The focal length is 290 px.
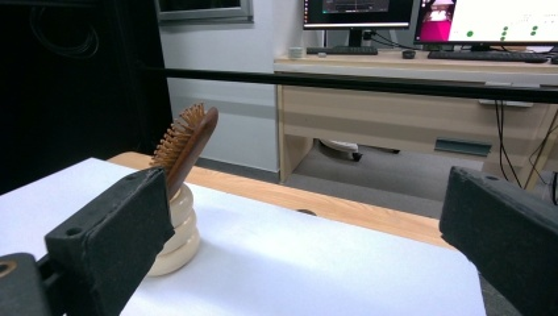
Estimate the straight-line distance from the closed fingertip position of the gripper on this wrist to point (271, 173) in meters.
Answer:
1.660

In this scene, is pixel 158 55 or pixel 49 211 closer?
pixel 49 211

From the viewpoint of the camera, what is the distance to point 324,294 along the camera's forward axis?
1.106 ft

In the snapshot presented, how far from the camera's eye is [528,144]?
1176 mm

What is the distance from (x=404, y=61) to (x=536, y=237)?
1.396 metres

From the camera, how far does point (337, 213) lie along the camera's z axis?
0.511m

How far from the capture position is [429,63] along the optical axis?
1233mm

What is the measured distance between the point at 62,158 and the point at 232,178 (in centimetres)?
125.3

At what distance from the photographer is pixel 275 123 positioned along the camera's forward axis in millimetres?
1620

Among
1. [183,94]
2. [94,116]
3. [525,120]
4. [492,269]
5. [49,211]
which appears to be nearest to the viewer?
[492,269]

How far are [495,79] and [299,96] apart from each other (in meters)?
0.846

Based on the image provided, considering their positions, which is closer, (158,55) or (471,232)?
(471,232)

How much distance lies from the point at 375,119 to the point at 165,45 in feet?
4.212

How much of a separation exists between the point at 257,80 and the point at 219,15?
1.717 feet

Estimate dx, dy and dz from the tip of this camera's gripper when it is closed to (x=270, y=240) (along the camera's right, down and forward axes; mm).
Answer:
(-20, 117, 313)

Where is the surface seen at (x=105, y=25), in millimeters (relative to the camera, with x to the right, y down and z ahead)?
(-880, -674, 1449)

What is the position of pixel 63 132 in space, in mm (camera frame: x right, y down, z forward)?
(-1056, -124, 1398)

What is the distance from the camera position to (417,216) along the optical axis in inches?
19.71

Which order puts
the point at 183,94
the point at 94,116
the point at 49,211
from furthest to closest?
the point at 183,94
the point at 94,116
the point at 49,211

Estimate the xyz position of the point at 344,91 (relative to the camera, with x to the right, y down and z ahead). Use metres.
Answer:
(0.328, -0.328, 1.419)

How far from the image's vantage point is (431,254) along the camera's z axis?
15.34 inches

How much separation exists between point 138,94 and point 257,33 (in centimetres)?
70.8

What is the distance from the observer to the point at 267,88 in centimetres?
155.7

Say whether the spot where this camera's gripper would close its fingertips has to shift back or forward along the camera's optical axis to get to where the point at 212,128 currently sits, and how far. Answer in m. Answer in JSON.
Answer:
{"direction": "forward", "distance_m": 0.199}

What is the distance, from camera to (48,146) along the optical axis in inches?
53.33

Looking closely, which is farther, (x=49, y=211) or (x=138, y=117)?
(x=138, y=117)

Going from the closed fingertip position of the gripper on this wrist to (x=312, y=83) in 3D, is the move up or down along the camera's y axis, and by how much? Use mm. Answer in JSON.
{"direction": "up", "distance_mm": 299}
